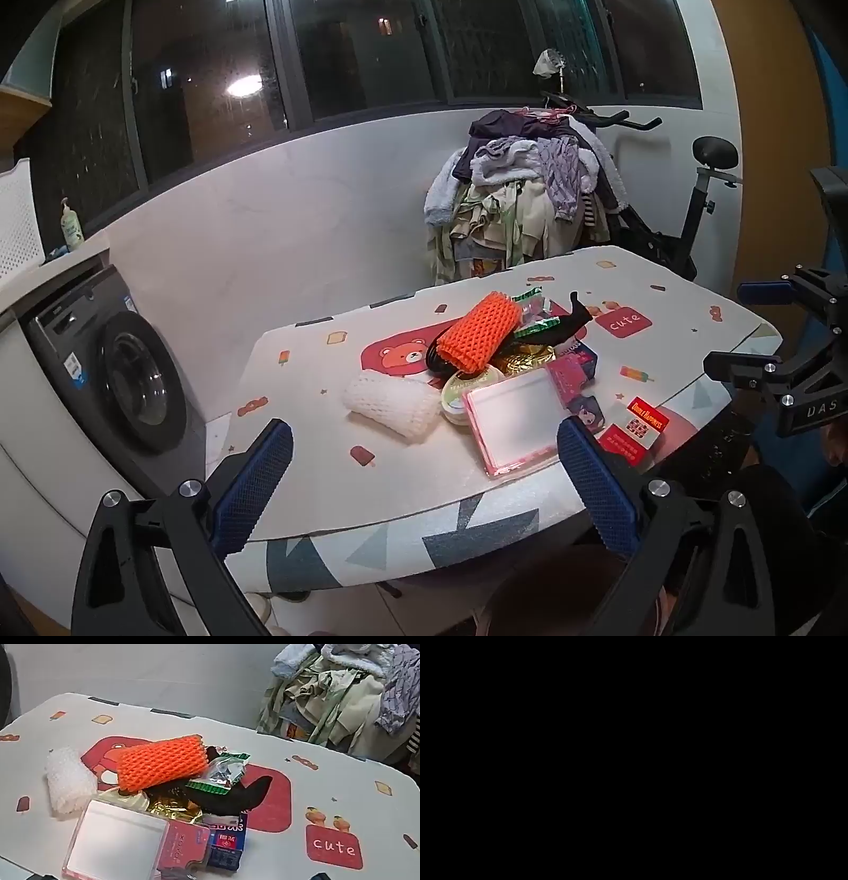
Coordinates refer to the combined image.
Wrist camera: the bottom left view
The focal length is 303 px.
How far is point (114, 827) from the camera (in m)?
0.342
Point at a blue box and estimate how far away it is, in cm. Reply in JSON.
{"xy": [227, 845], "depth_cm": 34.6}
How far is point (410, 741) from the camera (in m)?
0.763
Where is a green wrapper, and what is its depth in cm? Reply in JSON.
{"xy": [220, 775], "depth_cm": 38.1}
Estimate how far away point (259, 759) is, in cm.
58.7
